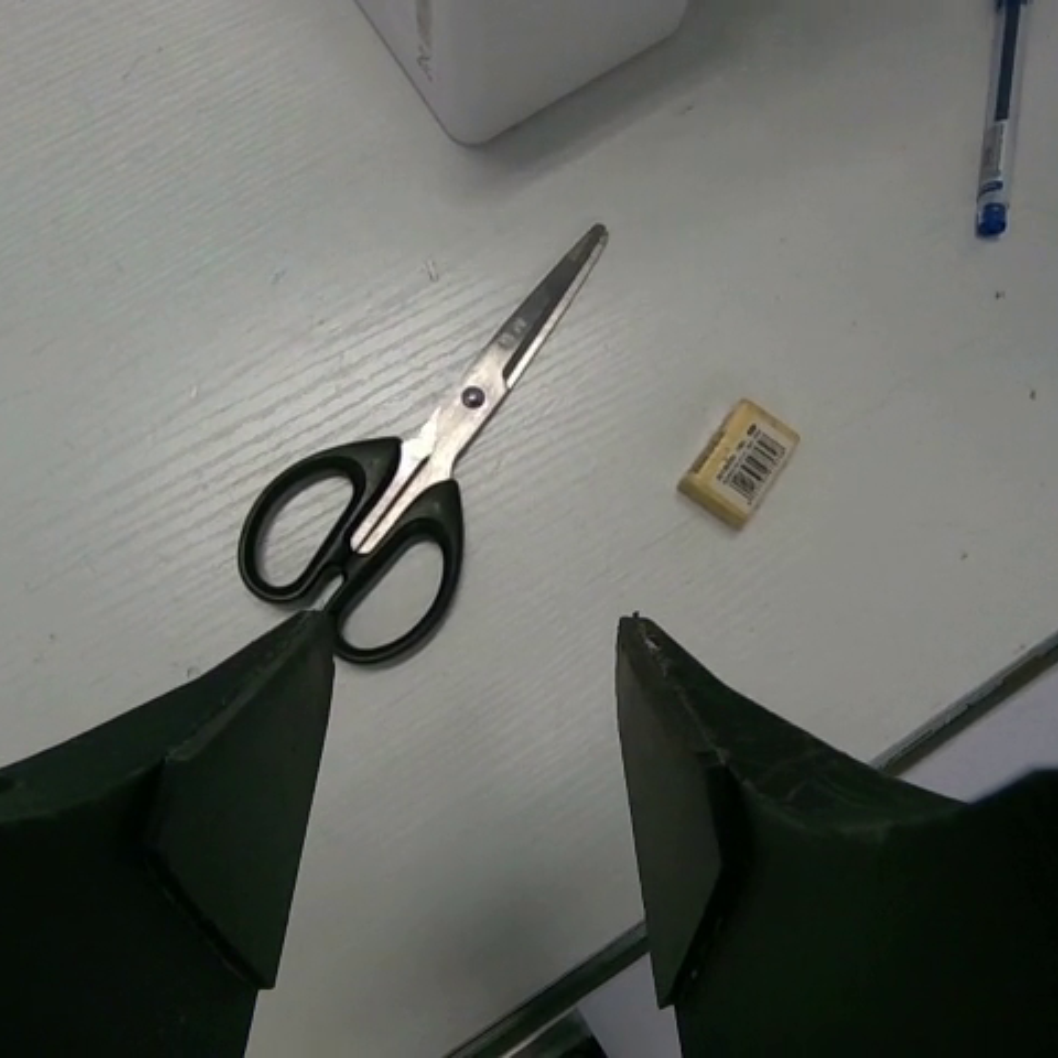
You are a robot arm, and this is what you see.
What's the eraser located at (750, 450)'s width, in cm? ~2.2 cm.
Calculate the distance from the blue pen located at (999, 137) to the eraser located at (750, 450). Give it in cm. ~14.4 cm.
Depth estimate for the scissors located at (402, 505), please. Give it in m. ~0.260 m.
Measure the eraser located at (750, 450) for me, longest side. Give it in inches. ~1.4 in.
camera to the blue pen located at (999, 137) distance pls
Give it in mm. ~287 mm.
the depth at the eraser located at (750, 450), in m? ~0.261 m.
